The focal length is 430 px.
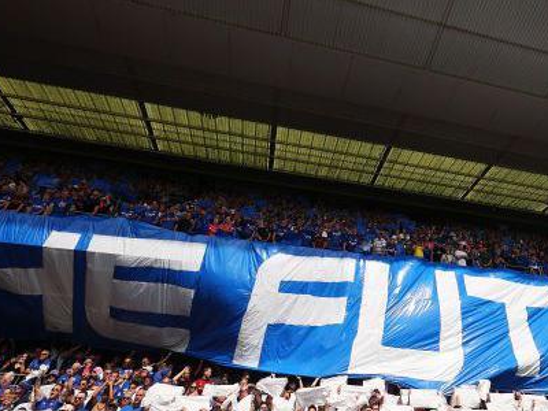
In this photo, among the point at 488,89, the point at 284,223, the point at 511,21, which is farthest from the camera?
the point at 284,223

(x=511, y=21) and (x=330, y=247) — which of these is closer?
(x=511, y=21)

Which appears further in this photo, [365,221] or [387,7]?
[365,221]

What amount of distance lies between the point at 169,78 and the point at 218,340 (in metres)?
7.21

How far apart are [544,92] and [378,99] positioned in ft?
14.8

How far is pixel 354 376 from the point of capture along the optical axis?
807 cm

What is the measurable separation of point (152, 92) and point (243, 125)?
2.54 meters

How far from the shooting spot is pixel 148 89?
1366 cm

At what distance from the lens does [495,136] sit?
11.5 m

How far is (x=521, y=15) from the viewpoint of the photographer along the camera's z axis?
8.08 meters

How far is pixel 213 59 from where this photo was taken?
11.7 m

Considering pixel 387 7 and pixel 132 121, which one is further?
pixel 132 121

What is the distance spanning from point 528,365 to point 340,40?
27.2 feet

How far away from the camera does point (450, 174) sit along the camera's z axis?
47.7 ft

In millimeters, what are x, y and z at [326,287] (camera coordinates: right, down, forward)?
(1286, 1687, 9325)

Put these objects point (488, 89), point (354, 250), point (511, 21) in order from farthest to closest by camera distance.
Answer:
point (354, 250), point (488, 89), point (511, 21)

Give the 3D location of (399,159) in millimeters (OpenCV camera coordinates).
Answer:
(4448, -1598, 14269)

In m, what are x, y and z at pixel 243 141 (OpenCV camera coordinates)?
(-0.64, -2.22, 15.65)

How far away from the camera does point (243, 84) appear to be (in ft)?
40.3

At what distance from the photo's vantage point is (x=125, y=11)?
36.2 ft

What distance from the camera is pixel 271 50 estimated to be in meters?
10.9

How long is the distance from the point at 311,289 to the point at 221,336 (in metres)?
1.82

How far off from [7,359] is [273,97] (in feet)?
25.2
